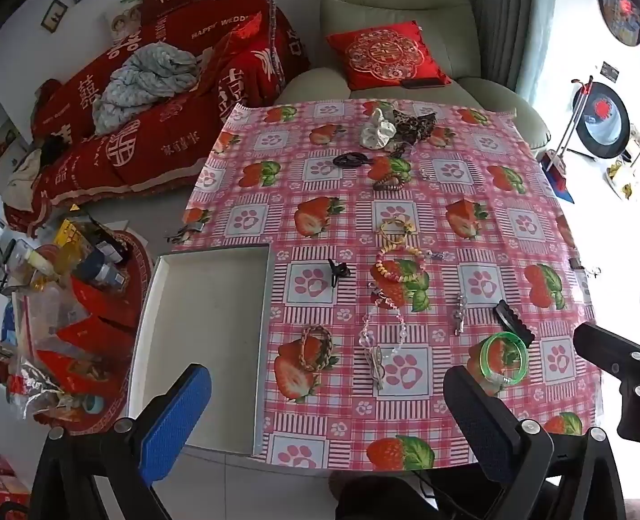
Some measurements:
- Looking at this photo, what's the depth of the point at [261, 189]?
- 51.3 cm
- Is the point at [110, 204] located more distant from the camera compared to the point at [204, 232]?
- yes
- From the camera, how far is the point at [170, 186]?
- 130.3 cm
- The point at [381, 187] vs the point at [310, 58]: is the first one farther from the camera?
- no
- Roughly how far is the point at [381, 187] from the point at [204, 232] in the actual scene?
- 32.9 cm
